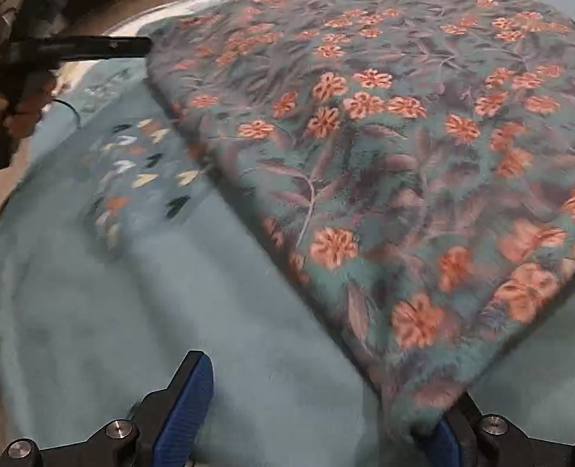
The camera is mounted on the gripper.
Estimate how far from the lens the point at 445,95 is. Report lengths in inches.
6.4 in.
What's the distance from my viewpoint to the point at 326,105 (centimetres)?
17.3 cm.
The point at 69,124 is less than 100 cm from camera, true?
Yep.
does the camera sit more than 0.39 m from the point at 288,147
Nope.
